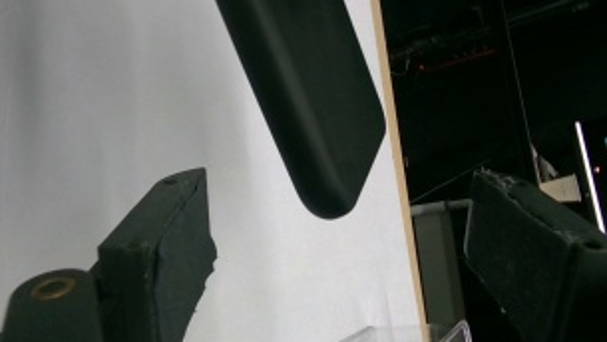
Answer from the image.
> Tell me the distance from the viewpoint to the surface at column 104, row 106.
17.6 centimetres
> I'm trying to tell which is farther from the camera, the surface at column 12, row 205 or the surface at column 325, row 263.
the surface at column 325, row 263
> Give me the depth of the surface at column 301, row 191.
10.9 centimetres
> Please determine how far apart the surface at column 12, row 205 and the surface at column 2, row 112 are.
3.1 centimetres
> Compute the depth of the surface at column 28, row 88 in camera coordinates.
15.1 centimetres
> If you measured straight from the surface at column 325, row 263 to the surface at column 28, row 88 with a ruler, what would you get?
21.2 centimetres
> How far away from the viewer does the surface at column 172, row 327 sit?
7.5 centimetres
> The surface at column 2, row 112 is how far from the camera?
14.2 centimetres
